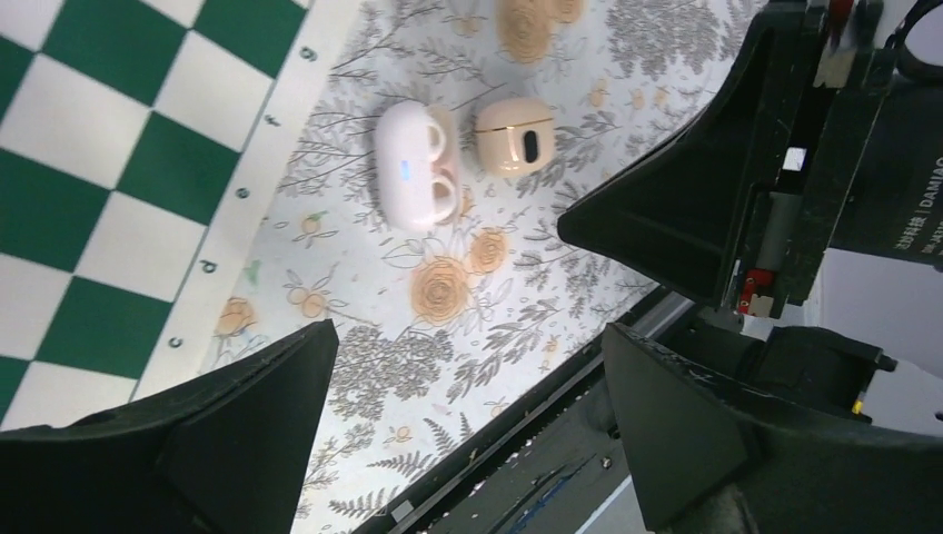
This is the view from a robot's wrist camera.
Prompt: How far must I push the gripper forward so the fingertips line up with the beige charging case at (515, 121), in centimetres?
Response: About 16.3 centimetres.

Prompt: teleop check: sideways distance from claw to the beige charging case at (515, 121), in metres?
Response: For the beige charging case at (515, 121): 0.026 metres right.

